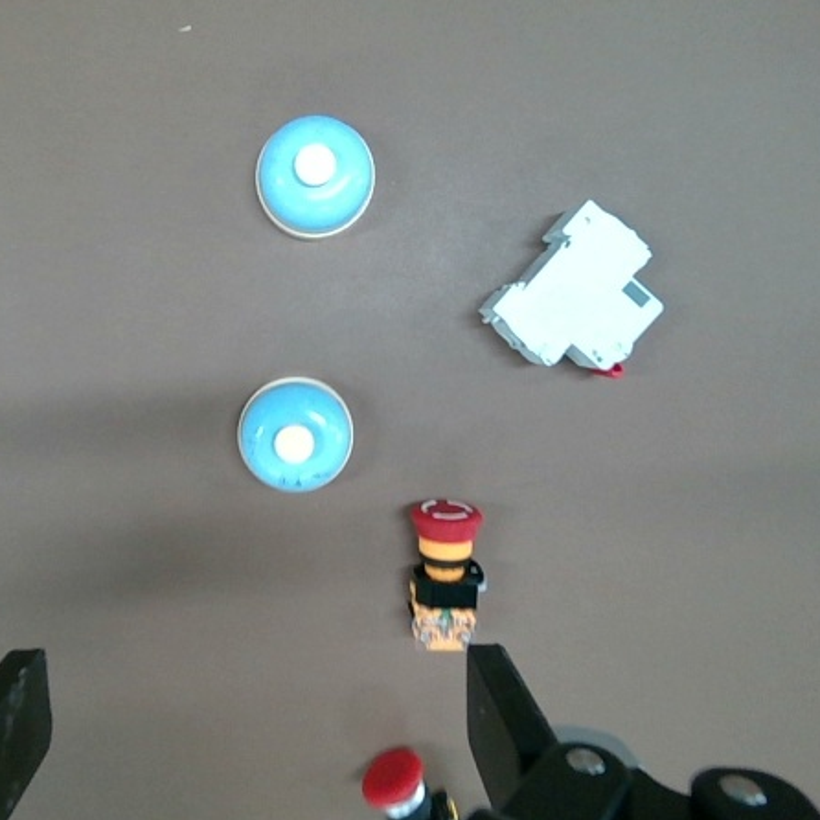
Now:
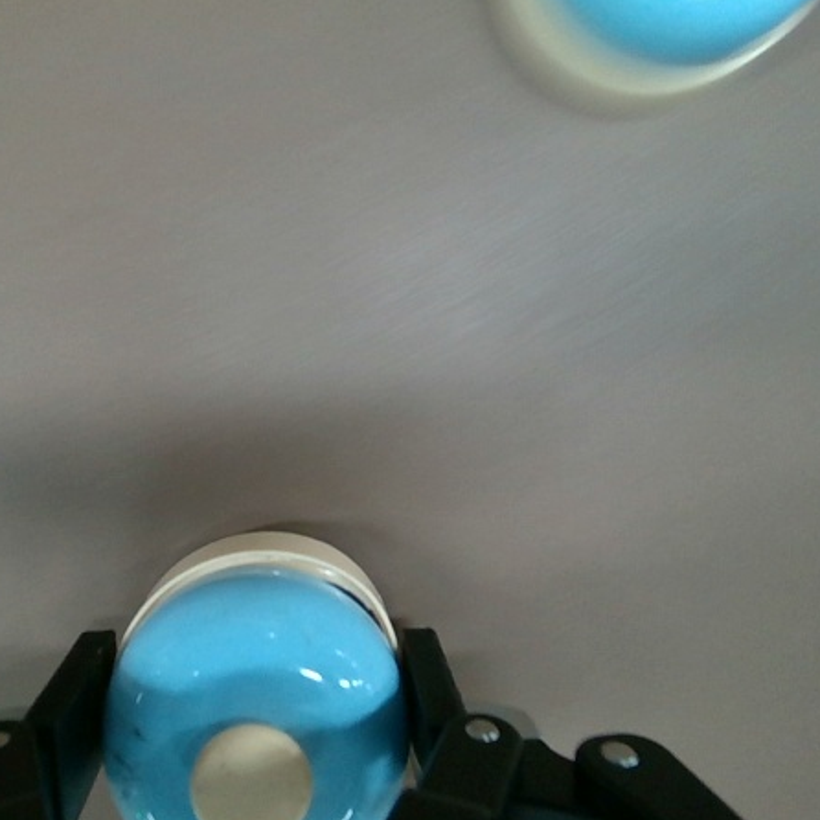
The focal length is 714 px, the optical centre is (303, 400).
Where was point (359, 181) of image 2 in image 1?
[193, 248]
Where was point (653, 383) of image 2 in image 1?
[298, 347]
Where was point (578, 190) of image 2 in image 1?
[279, 265]
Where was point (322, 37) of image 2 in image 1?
[186, 188]
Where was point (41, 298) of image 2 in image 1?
[59, 276]
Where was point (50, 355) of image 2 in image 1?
[60, 299]
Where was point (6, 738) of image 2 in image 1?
on the gripper
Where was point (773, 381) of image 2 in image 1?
[345, 353]
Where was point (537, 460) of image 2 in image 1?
[248, 371]
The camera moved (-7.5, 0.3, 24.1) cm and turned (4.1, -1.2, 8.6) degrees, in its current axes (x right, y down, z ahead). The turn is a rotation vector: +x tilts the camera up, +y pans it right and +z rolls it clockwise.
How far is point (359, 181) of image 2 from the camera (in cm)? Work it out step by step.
Same point in image 1: (193, 248)
Lens distortion: small
Without the rotation = (193, 248) rotated by (-4.1, 1.2, -8.6) degrees = (192, 318)
Disparity in x = 192 - 359 = -167 px
Pixels from centre = 192 - 303 = -111 px
Depth = (focal length · move right - pixels from centre · move ahead) / disparity = (714 · (-7.5) - (-111) · 24.1) / (-167) = (-5355 - (-2675.1)) / (-167) = -2679.9 / (-167) = 16.0 cm
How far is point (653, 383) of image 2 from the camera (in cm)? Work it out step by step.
Same point in image 1: (298, 347)
Lens distortion: small
Without the rotation = (298, 347) rotated by (-4.1, 1.2, -8.6) degrees = (309, 398)
Disparity in x = 309 - 653 = -344 px
Pixels from centre = 309 - 303 = 6 px
Depth = (focal length · move right - pixels from centre · move ahead) / disparity = (714 · (-7.5) - 6 · 24.1) / (-344) = (-5355 - 144.6) / (-344) = -5499.6 / (-344) = 16.0 cm
